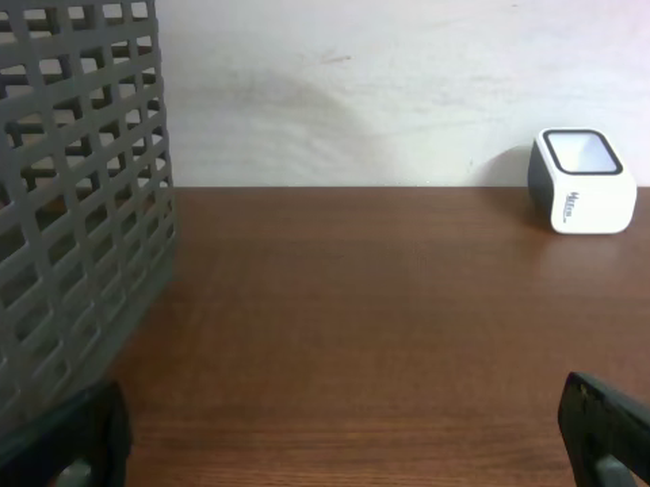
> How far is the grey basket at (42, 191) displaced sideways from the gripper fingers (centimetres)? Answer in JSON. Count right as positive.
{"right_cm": -15.9}
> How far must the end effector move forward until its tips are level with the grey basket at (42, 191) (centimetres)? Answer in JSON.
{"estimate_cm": 14.6}
